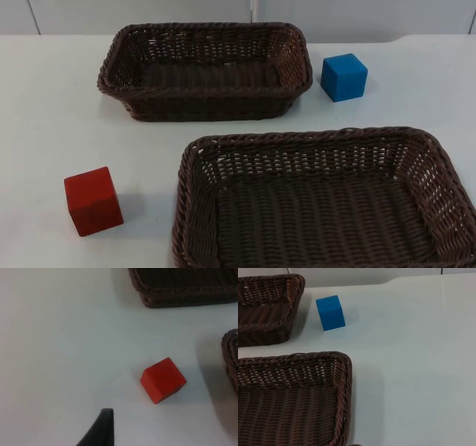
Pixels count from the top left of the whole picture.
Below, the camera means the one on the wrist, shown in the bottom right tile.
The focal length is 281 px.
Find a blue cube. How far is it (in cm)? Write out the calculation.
Position in the image: (329, 312)
Opposite edges: (327, 297), (334, 328)
Span in the image = sqrt((334 - 327)**2 + (328 - 297)**2) = 32 px
Actual span ~ 6.7 cm
Depth = focal length * actual span / span in the image = 281 * 6.7 / 32 = 58.8 cm
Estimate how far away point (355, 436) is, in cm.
44.4
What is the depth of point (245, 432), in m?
0.455
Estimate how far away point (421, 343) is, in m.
0.565
